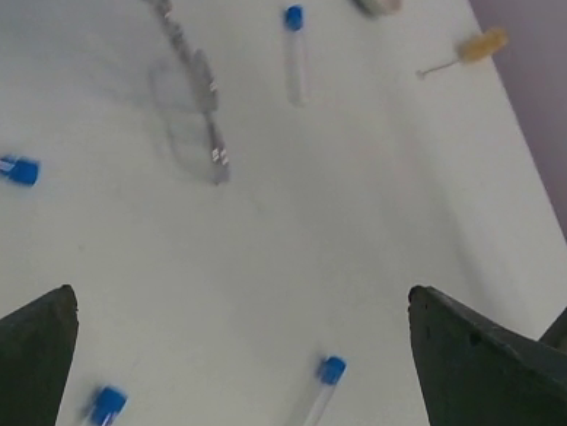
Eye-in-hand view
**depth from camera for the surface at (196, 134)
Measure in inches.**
Around 14.1 in

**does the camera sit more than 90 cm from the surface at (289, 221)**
No

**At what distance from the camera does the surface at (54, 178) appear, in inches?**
Around 11.1 in

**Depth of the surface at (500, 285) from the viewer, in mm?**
Around 588 mm

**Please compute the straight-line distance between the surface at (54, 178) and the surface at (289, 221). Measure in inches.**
Around 6.5 in

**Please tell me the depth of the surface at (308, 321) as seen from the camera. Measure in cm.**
Around 37.9 cm

